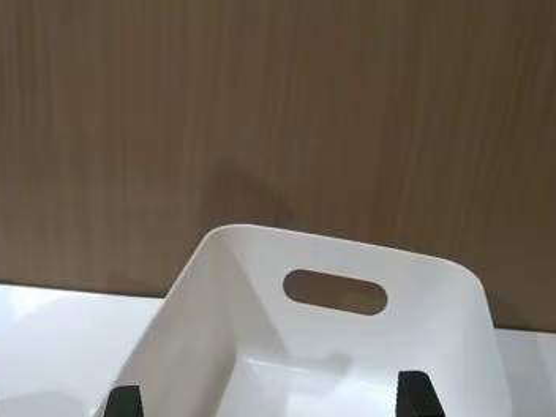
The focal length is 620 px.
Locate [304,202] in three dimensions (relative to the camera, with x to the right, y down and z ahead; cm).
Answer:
(2.2, -0.5, 53.3)

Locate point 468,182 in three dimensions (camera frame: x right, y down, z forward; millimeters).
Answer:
(159, -22, 524)

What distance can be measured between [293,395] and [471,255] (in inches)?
8.15

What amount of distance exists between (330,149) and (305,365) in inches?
6.87

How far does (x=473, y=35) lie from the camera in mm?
470

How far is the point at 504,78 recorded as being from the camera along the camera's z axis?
1.590 feet

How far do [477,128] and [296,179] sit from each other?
152 millimetres

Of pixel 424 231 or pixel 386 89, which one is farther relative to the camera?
pixel 424 231

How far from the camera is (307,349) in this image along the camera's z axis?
19.26 inches

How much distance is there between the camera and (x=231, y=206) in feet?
1.753

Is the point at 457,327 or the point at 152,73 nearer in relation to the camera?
the point at 457,327

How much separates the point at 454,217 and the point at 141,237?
0.273 meters

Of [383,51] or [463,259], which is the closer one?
[383,51]

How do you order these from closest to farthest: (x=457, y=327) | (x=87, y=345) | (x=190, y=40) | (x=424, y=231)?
(x=457, y=327) → (x=190, y=40) → (x=87, y=345) → (x=424, y=231)

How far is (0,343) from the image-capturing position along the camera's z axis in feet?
1.618

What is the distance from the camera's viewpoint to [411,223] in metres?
0.542

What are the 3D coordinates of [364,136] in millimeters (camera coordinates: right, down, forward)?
(69, -58, 506)

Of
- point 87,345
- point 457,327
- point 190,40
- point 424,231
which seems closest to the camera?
point 457,327

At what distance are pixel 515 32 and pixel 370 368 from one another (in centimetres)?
27.8

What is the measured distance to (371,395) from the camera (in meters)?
0.476

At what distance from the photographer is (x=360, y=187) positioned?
527mm

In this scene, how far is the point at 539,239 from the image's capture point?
54.8 centimetres

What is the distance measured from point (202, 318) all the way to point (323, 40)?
8.91 inches
